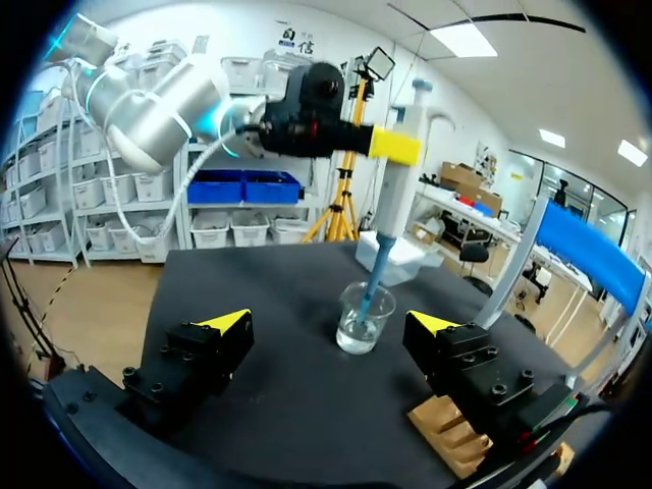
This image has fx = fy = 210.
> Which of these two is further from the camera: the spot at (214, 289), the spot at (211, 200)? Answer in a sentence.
My answer is the spot at (211, 200).
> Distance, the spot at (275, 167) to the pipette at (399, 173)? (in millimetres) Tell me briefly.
About 2036 mm.
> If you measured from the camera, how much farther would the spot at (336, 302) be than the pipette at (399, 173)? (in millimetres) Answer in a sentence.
I'd say 194 mm.
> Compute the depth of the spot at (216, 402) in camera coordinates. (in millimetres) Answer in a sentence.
I'd estimate 157 mm.
